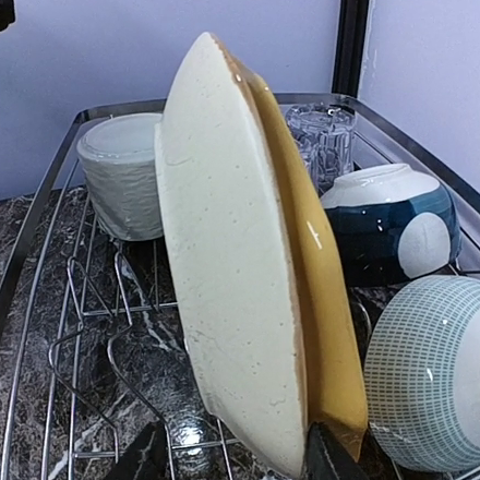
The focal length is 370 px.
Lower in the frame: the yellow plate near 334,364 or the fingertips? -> In the frame, the fingertips appear lower than the yellow plate near 334,364.
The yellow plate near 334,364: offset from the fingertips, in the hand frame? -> Estimate: 25 millimetres to the right, 21 millimetres up and 8 millimetres forward.
